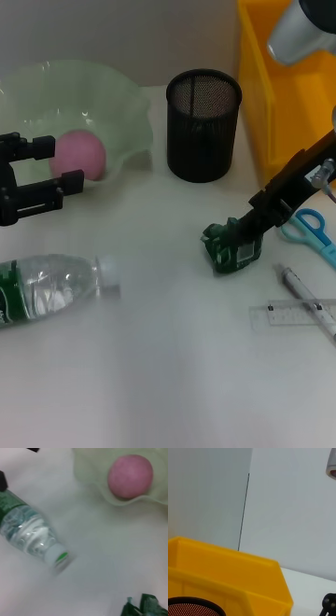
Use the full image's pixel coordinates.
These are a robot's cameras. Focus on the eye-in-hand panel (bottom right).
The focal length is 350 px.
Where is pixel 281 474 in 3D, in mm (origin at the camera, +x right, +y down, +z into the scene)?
(68, -137, 843)

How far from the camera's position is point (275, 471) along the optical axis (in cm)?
84.4

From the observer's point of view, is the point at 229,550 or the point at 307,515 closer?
the point at 229,550

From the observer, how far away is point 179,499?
22.46 inches

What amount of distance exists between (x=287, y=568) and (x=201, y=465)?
393 mm

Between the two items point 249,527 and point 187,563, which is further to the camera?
point 249,527

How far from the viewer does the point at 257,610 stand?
55.0 centimetres

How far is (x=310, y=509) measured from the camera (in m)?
0.845

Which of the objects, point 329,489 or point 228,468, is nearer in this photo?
point 228,468

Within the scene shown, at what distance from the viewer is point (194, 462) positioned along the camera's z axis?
0.596 metres

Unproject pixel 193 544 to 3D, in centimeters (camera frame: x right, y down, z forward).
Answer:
(-9.9, 2.1, 57.9)

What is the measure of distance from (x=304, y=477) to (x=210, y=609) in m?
0.508

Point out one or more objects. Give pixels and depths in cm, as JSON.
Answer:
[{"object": "yellow trash can", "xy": [220, 586], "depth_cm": 42.5}]

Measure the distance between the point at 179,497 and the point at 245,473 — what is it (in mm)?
297

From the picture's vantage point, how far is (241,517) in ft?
2.905

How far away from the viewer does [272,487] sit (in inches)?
33.69

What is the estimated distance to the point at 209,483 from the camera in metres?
0.669

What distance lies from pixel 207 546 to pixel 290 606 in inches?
6.38
